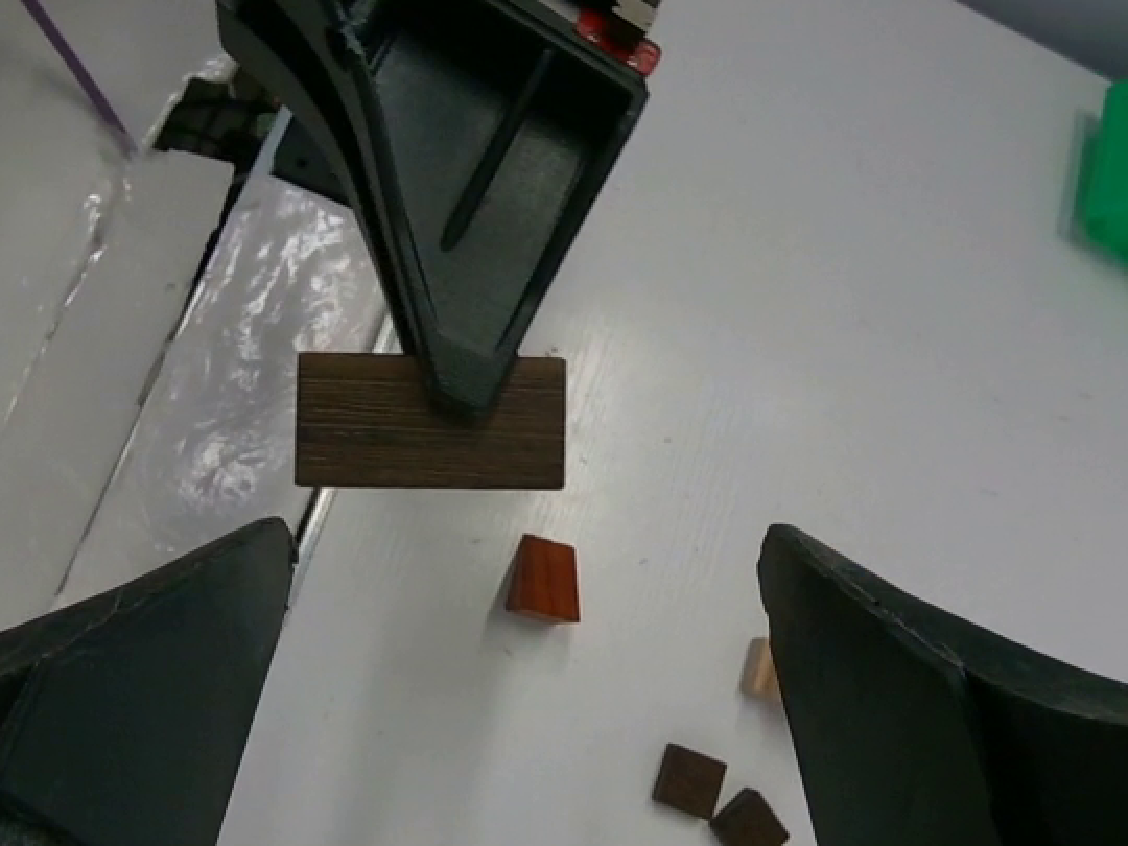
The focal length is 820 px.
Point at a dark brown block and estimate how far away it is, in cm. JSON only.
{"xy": [370, 427], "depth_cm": 18.2}
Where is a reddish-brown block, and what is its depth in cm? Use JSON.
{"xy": [542, 594], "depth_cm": 40.4}
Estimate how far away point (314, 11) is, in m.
0.17
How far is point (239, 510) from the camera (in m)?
0.40
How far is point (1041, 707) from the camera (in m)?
0.07
